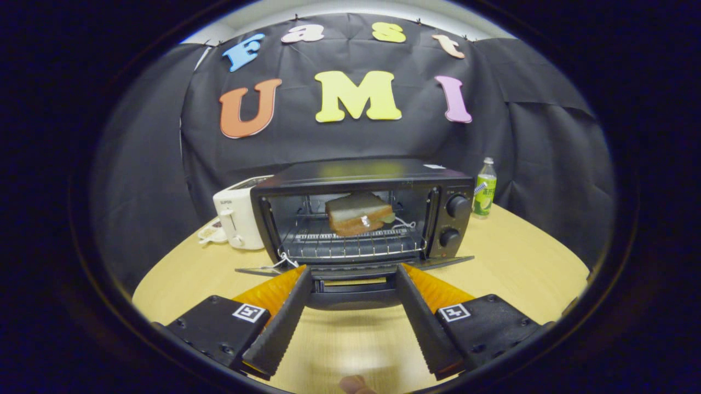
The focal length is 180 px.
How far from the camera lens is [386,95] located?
24.31 inches

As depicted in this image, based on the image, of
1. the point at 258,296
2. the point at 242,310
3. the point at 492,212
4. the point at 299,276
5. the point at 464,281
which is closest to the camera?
the point at 242,310

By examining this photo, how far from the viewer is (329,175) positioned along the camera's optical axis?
0.249 metres

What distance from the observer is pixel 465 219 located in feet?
0.789

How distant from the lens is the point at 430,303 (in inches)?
3.18

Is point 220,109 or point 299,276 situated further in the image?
point 220,109

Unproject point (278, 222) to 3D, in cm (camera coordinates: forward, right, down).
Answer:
(27.0, -12.3, 3.5)

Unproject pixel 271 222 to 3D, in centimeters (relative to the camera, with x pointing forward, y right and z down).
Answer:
(24.6, -12.4, 3.1)

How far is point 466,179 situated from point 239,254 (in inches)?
19.49

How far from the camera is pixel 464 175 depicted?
0.743 ft

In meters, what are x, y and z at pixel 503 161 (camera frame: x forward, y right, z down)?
(0.688, 0.802, -0.267)

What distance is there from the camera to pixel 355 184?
0.721 feet

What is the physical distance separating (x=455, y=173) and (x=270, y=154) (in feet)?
2.119

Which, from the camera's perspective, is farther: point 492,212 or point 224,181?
point 224,181

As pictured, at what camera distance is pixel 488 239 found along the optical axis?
33.2 centimetres

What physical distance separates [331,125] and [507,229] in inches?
28.59

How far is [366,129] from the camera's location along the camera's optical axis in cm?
64.1

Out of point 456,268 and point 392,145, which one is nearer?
point 456,268

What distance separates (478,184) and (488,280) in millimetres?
321

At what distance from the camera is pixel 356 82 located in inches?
23.56

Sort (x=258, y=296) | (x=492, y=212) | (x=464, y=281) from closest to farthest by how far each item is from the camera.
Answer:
1. (x=258, y=296)
2. (x=464, y=281)
3. (x=492, y=212)

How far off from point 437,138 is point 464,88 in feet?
1.399

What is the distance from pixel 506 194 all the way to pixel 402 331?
100.6cm
